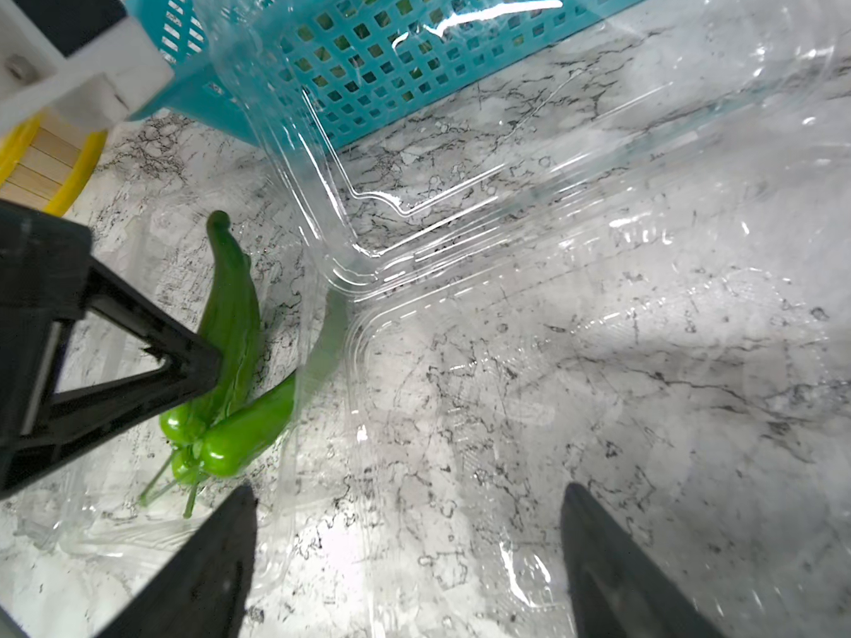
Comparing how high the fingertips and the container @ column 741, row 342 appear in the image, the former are lower.
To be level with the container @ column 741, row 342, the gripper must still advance 0.07 m.
